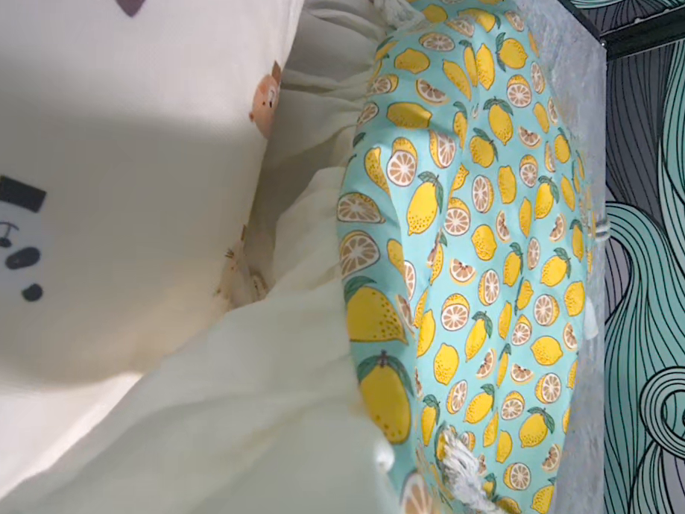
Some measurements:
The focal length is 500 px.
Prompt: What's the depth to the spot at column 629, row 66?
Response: 70.1 cm

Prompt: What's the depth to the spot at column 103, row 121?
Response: 15.5 cm

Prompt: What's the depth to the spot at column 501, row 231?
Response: 28.3 cm

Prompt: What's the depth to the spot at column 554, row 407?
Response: 37.5 cm

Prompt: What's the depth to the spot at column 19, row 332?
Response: 15.1 cm

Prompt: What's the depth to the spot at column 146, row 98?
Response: 16.4 cm

